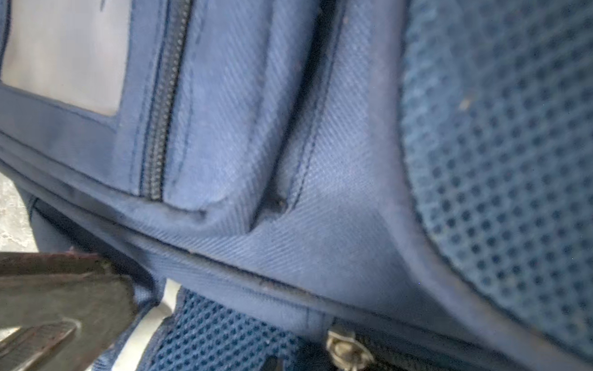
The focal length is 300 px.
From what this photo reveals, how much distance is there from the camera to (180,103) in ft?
0.243

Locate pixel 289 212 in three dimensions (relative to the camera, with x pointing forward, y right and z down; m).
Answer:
(0.070, -0.001, 0.006)

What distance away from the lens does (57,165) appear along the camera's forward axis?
0.344 feet

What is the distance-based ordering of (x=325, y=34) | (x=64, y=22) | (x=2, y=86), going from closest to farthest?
(x=325, y=34) → (x=64, y=22) → (x=2, y=86)

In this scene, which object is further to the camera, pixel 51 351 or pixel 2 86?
pixel 2 86

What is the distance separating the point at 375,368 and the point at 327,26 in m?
0.077

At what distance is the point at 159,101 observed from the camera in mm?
77

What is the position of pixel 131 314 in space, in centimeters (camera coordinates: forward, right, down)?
(10.2, -5.4, 4.0)

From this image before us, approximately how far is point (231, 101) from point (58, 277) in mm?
73

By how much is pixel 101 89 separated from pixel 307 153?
6.7 centimetres

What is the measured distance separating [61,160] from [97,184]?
0.073ft

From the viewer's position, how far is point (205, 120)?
0.226 feet

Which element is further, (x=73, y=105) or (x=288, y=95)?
(x=73, y=105)

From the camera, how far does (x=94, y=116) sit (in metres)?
0.095

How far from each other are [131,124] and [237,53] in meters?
0.040

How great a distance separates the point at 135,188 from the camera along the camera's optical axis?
0.083m

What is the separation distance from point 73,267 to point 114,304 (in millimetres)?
17

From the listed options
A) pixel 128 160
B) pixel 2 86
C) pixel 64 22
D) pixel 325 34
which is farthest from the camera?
pixel 2 86

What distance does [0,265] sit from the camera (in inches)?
3.44

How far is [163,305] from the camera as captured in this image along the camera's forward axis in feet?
0.378

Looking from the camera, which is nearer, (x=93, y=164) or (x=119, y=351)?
(x=93, y=164)

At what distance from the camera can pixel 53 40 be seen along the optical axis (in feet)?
0.359

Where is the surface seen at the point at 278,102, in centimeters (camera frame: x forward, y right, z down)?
(6.0, -0.3, -1.5)
